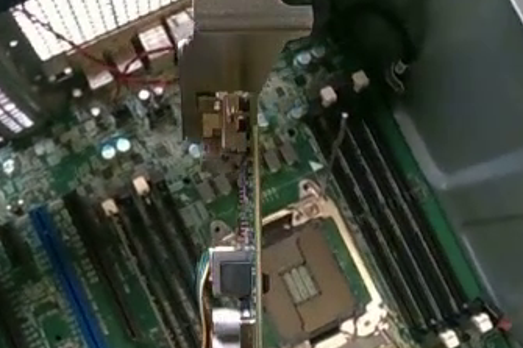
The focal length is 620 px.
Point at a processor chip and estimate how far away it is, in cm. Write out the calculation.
Location: (308, 297)
Endpoints: (282, 220), (320, 334)
Apparent size = √((320 - 282)² + (334 - 220)²) = 120 px
Physical size ≈ 6.6 cm
Depth = focal length · physical size / apparent size = 620 · 6.6 / 120 = 34.1 cm
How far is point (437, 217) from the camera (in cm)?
34.7
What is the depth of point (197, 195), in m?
0.350
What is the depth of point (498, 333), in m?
0.341
